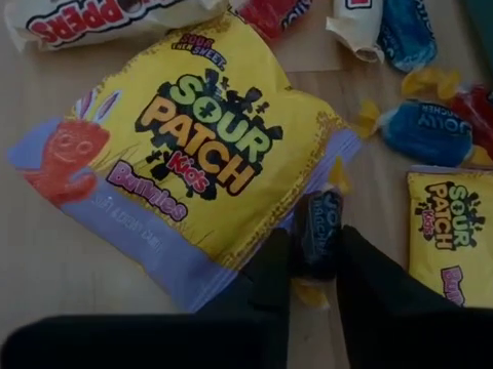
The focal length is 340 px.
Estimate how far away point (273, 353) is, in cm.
5.9
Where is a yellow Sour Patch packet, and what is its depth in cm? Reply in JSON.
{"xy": [184, 155], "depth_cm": 9.8}
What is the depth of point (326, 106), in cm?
11.3
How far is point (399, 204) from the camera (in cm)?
12.0
